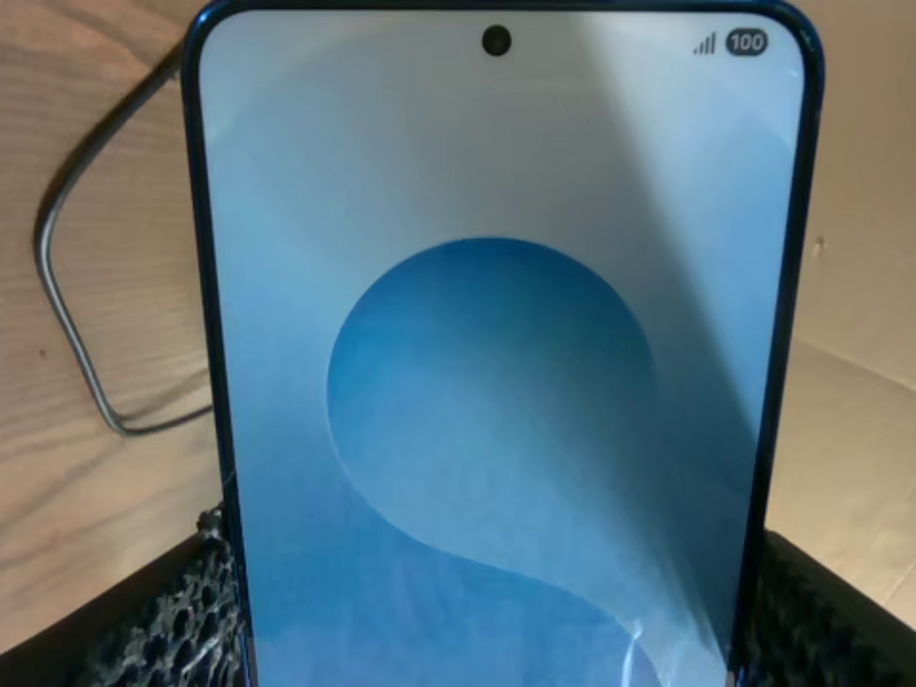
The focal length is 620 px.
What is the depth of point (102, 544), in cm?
35.4
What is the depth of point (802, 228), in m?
0.078
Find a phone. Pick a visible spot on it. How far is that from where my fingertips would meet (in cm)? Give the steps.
Where the fingertips would meet: pixel (491, 563), depth ≈ 9.5 cm
Phone: pixel (502, 174), depth ≈ 7.7 cm
Forward = object depth - fingertip depth = 7.7 - 9.5 = -1.8 cm
Right of the fingertips ≈ 0.2 cm
Down from the fingertips ≈ -5.5 cm
Distance = √(forward² + right² + down²) = √((-1.8)² + 0.2² + (-5.5)²) = 5.8 cm
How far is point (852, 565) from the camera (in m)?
0.792
